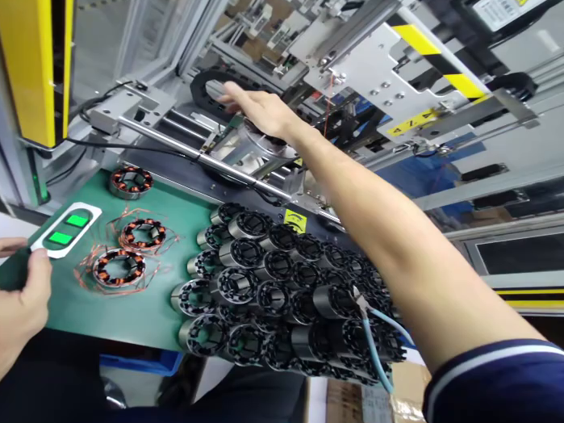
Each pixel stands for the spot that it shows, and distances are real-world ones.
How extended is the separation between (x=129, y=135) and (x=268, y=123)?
20.4cm

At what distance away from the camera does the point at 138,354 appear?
1076mm

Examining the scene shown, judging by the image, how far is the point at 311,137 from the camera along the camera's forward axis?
14.11 inches

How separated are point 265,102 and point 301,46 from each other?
207 millimetres

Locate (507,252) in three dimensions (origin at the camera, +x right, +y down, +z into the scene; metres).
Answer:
(1.332, 0.318, 1.807)

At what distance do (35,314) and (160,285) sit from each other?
0.474ft

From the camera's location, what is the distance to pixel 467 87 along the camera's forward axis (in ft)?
1.647

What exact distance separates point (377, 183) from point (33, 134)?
15.31 inches

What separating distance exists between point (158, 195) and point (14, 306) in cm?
25.6

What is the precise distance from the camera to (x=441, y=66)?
47.4 centimetres

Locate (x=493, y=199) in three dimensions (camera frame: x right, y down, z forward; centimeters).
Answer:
(56.2, -4.8, 79.2)

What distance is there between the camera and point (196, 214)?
447 mm

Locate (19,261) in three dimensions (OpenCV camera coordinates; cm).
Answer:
(-31.5, 8.1, 27.0)

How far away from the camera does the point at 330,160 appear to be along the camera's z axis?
34.2 centimetres

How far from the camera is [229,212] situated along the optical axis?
1.490 ft

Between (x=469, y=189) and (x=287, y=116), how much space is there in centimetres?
71.9

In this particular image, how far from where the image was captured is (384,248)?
0.320m

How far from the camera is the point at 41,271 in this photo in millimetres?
251
